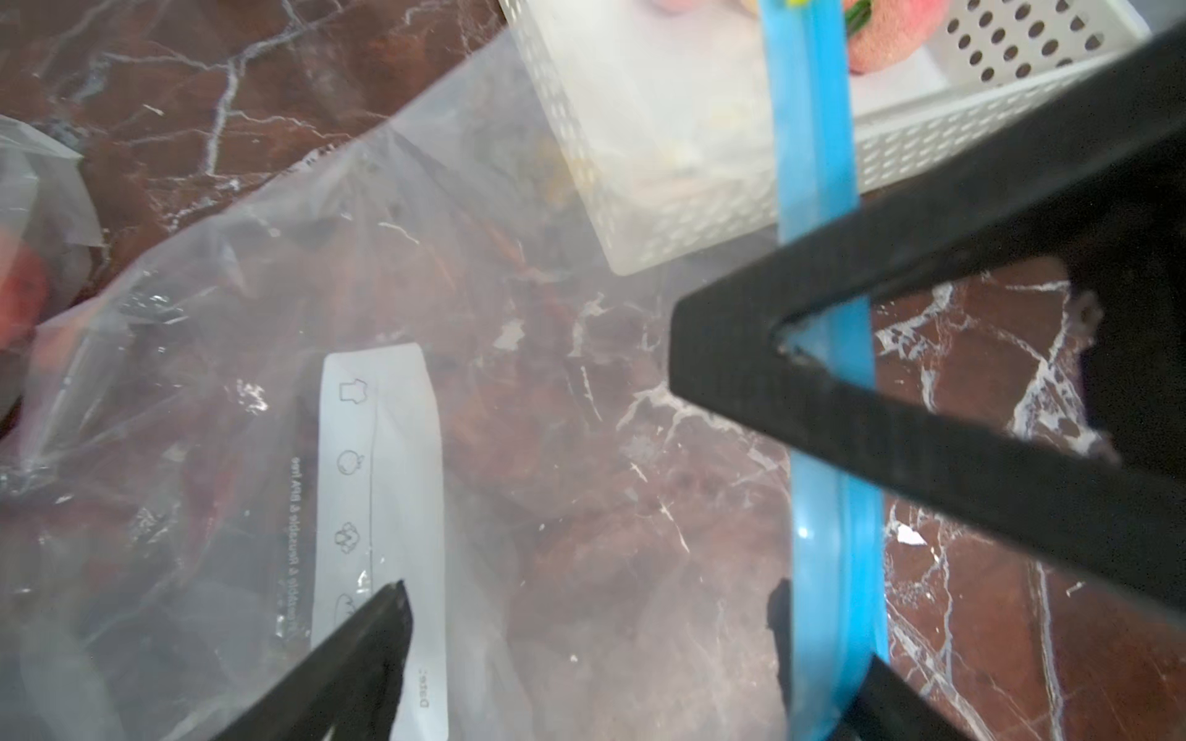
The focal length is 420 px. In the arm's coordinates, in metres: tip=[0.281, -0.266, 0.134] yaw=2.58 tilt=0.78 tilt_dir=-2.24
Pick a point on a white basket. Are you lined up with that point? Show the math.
White basket: pixel (1007, 52)
Where the gripper would land if lowered vertically: (564, 551)
Error right in the picture ≈ 0.303 m
Error up in the picture ≈ 0.307 m
Picture right, in the arm's axes = (cos(yaw), sin(yaw)) = (cos(2.58), sin(2.58)) = (-0.846, 0.533)
Picture up, in the arm's axes = (-sin(yaw), cos(yaw)) = (-0.533, -0.846)
Move = error right × picture right + error up × picture up = 0.303 × (-0.846, 0.533) + 0.307 × (-0.533, -0.846) = (-0.420, -0.098) m
New position = tip + move = (0.281, -0.266) + (-0.420, -0.098) = (-0.139, -0.364) m
Length of the move = √((-0.420)² + (-0.098)²) = 0.431 m
Lined up (within 0.02 m)? 0.431 ≥ 0.02, so no
